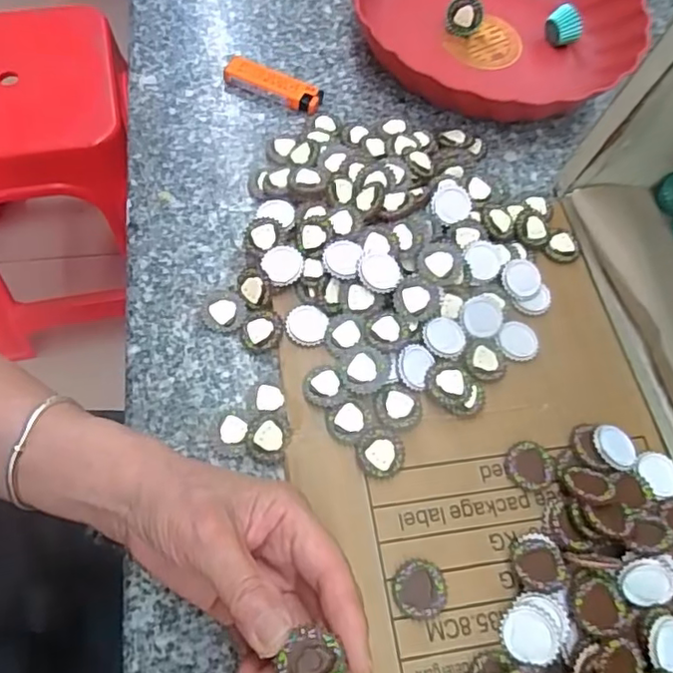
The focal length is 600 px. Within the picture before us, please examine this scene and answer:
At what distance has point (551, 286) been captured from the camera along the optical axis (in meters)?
0.418

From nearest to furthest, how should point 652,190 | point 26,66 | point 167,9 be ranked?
point 652,190 < point 167,9 < point 26,66

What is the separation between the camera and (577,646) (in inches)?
12.29

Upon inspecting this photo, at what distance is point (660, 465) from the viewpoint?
368 millimetres

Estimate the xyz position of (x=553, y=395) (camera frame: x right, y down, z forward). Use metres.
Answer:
(0.135, 0.036, 0.381)

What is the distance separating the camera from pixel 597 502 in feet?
1.112

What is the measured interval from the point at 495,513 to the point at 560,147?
302 mm

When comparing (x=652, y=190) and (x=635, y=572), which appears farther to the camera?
(x=652, y=190)

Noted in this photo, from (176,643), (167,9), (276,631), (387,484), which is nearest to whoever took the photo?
(276,631)

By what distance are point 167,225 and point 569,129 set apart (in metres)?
0.336

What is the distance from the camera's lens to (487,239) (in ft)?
1.333

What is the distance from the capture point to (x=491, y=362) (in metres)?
0.376

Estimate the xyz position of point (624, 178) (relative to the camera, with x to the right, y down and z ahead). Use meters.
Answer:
(0.208, -0.114, 0.435)

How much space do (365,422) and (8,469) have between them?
0.193 m

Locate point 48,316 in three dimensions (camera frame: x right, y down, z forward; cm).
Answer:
(-49.6, -3.4, 100.3)

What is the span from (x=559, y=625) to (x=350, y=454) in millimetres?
135

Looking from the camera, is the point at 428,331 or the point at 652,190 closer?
the point at 428,331

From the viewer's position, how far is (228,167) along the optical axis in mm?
439

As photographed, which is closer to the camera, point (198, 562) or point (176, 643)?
point (198, 562)

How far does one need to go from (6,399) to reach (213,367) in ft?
0.386

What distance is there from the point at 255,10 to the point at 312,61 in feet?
0.259

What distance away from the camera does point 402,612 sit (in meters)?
0.320

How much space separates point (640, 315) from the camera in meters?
0.385
